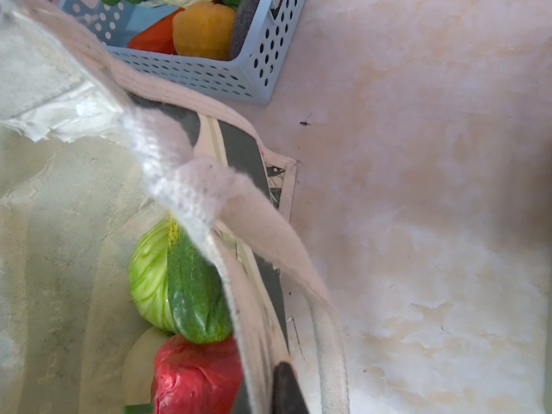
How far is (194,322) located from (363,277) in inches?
5.90

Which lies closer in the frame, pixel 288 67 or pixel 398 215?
pixel 398 215

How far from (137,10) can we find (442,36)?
1.335 ft

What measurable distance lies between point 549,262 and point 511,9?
0.203 m

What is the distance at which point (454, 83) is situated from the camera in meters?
0.277

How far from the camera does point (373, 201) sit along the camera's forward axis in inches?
11.03

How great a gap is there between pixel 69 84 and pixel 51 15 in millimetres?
21

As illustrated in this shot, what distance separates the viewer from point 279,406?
0.076 m

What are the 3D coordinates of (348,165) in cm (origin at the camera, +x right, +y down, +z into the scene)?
(6.8, -3.7, 29.4)

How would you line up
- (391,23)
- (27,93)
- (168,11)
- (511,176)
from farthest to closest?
1. (168,11)
2. (391,23)
3. (511,176)
4. (27,93)

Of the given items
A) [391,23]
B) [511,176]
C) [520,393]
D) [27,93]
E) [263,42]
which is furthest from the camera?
[391,23]

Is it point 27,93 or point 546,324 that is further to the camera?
point 546,324

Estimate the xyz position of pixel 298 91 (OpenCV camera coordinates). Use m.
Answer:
(0.024, -0.115, 0.329)

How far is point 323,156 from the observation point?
30.5cm

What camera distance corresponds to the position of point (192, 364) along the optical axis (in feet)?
0.613

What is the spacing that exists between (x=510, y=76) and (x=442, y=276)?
16.6 cm

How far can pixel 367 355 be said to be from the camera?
25.6 cm

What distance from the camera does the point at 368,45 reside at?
1.026ft

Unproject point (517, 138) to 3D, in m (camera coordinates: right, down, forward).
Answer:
(0.191, -0.051, 0.252)

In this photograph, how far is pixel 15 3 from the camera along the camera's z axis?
0.251 feet

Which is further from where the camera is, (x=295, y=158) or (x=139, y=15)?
(x=139, y=15)

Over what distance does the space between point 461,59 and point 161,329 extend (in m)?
0.332

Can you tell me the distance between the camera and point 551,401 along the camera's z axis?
0.665ft
